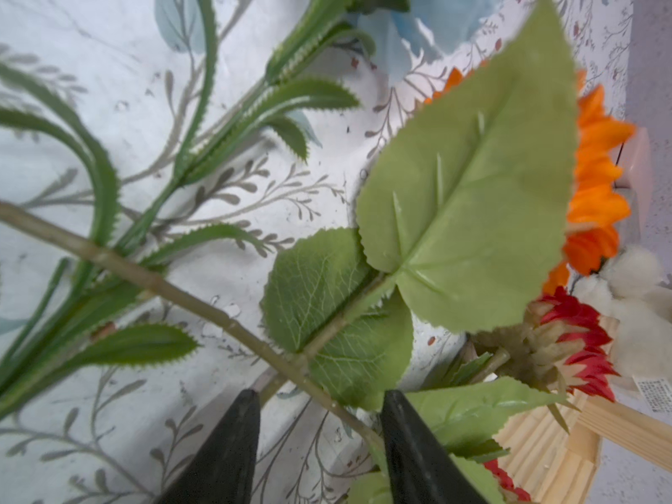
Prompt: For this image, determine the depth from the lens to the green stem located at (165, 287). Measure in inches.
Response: 3.5in.

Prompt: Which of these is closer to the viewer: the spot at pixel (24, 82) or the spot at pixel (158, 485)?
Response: The spot at pixel (24, 82).

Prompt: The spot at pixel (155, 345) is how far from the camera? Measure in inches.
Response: 3.5in.

